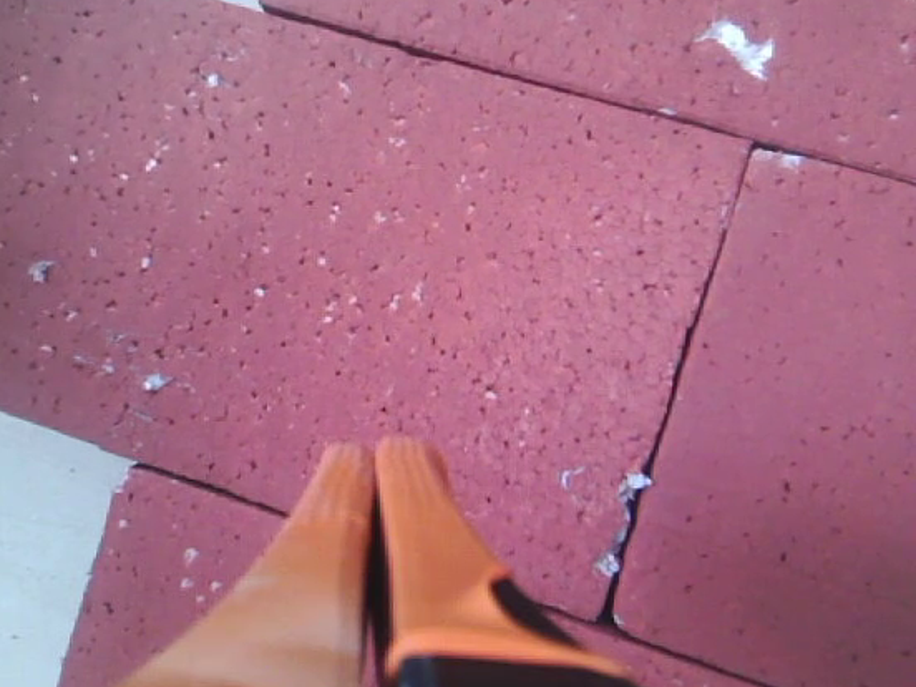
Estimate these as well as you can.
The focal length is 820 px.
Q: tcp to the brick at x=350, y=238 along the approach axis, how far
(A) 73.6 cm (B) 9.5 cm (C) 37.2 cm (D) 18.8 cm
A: (B) 9.5 cm
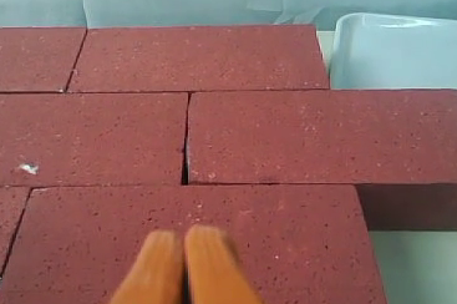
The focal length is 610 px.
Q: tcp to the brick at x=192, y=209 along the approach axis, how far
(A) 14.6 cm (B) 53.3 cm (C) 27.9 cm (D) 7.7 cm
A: (C) 27.9 cm
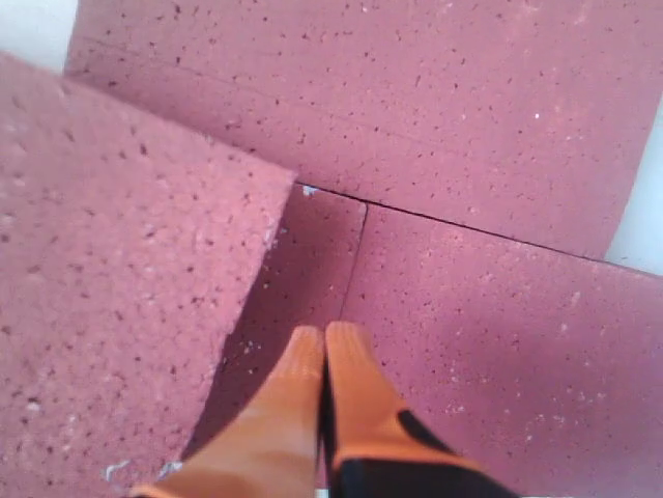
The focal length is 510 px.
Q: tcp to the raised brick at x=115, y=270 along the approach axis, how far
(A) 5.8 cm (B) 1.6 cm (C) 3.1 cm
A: (B) 1.6 cm
